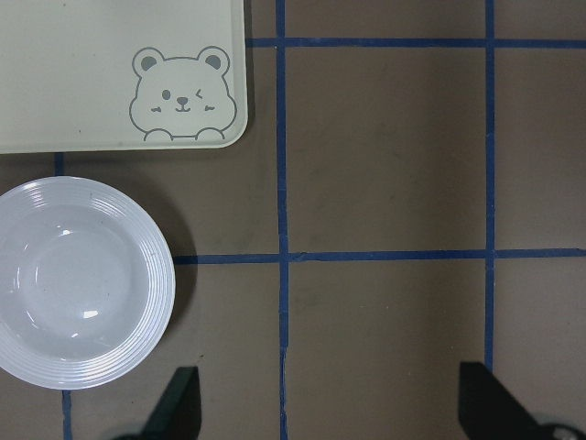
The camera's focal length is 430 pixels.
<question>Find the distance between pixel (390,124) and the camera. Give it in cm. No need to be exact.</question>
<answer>48</answer>
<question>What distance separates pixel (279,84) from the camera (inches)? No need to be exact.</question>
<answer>19</answer>
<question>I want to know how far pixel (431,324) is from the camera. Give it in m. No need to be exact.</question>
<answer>0.49</answer>
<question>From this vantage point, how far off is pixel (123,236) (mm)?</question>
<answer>453</answer>
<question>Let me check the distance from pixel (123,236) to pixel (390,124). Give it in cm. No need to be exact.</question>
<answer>32</answer>
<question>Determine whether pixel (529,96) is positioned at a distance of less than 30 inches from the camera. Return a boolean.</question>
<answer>True</answer>
